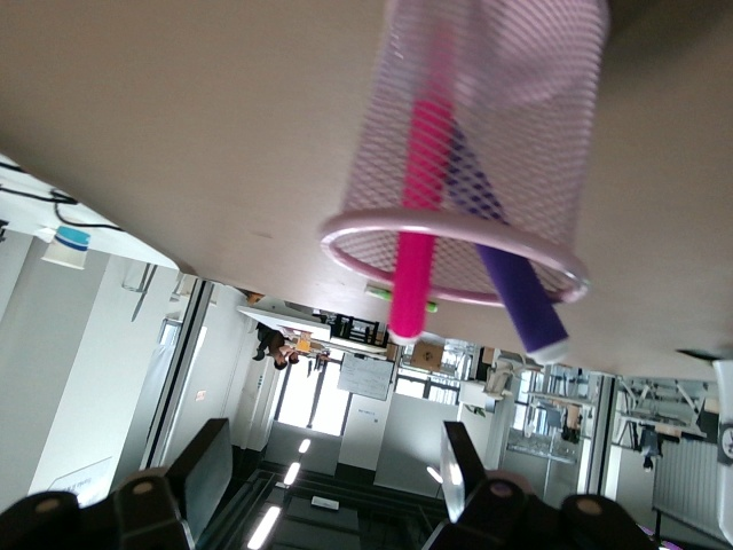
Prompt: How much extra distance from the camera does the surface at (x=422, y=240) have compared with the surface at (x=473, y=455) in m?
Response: With the surface at (x=473, y=455) set to zero depth, the surface at (x=422, y=240) sits at 0.037m.

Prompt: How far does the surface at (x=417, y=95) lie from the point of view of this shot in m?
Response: In this image, the depth of the surface at (x=417, y=95) is roughly 0.133m.

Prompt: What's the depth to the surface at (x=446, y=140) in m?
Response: In camera coordinates, the surface at (x=446, y=140) has a depth of 0.127m.

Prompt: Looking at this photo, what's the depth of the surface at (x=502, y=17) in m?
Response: Looking through the camera, the surface at (x=502, y=17) is about 0.126m away.

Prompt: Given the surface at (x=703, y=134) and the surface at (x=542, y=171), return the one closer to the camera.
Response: Of the surface at (x=703, y=134) and the surface at (x=542, y=171), nearest the camera position is the surface at (x=542, y=171).

